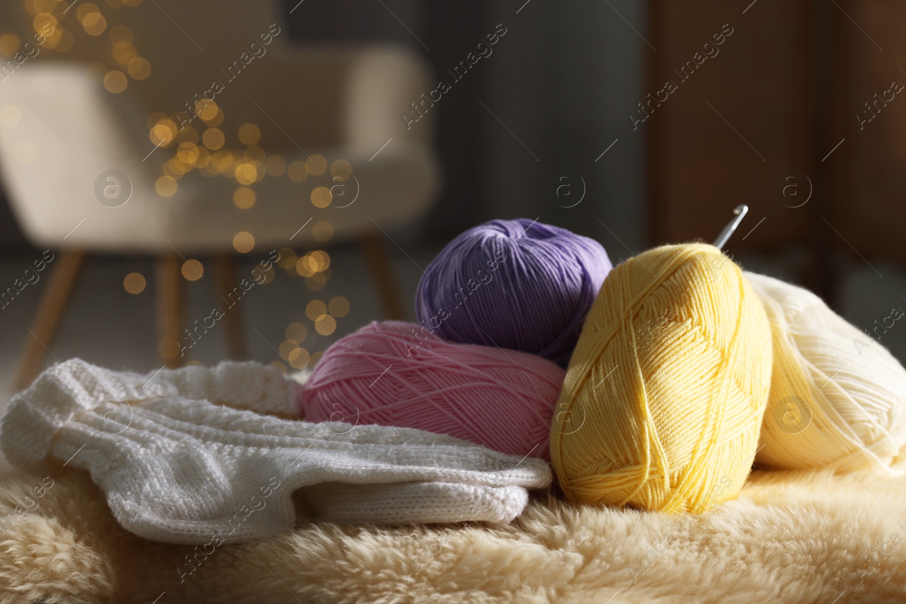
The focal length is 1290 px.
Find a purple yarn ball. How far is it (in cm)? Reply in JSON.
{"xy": [513, 287], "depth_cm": 63.0}
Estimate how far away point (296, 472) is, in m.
0.56
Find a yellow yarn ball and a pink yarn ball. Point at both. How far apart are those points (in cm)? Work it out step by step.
Yellow yarn ball: at (665, 385), depth ≈ 57.0 cm
Pink yarn ball: at (436, 389), depth ≈ 61.7 cm
Gap in the image plane ≈ 10.2 cm
Depth gap = 61.7 − 57.0 = 4.7 cm
Distance = √(gap in the image plane² + depth gap²) = √(10.2² + 4.7²) = 11.2 cm
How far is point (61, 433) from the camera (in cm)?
61.5
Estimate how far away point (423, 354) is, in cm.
62.7
